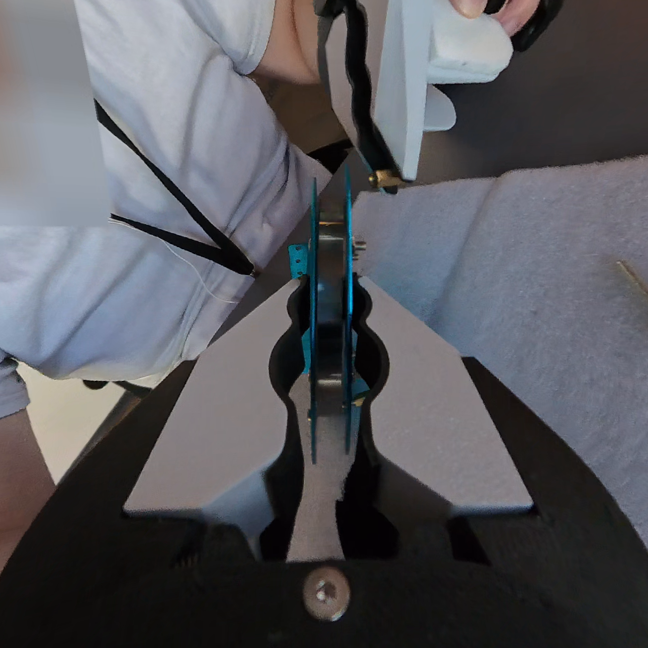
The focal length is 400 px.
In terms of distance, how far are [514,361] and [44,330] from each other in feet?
1.161

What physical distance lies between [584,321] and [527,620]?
12.7cm

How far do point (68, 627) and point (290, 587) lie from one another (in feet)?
0.092

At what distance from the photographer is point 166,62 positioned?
1.159 ft

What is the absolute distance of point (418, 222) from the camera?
0.773 ft

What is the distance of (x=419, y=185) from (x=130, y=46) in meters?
0.284

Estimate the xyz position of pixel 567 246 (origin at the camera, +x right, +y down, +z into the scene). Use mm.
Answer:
(102, -33, 163)

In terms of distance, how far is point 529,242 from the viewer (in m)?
0.177

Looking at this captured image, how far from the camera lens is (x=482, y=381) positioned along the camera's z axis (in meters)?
0.088

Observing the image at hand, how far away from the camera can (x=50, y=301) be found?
0.329 metres

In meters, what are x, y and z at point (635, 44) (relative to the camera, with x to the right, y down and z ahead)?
(0.150, -0.135, 0.184)

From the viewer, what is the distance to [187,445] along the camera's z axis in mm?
76

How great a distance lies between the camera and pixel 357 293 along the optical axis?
0.405ft

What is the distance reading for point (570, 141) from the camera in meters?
0.187

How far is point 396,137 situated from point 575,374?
0.107 metres

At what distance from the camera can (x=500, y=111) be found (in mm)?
231

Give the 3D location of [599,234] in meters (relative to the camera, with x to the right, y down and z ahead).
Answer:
(0.111, -0.037, 0.156)
